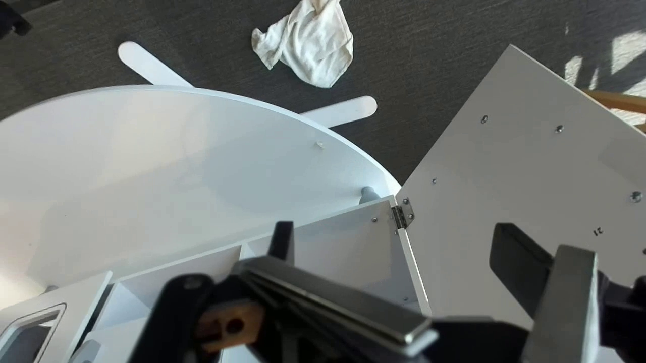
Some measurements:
Which one is less deep in the scene, the point at (9, 46) or the point at (542, 175)?
1. the point at (542, 175)
2. the point at (9, 46)
1

As seen in the photo, which lies farther from the camera: the point at (582, 286) or the point at (326, 192)?
1. the point at (326, 192)
2. the point at (582, 286)
1

For my depth test, please say which of the point at (443, 121) and the point at (388, 336) is the farther object.
1. the point at (388, 336)
2. the point at (443, 121)
2

Depth to the point at (557, 128), please.
1. 0.166 meters
2. 0.329 meters
2

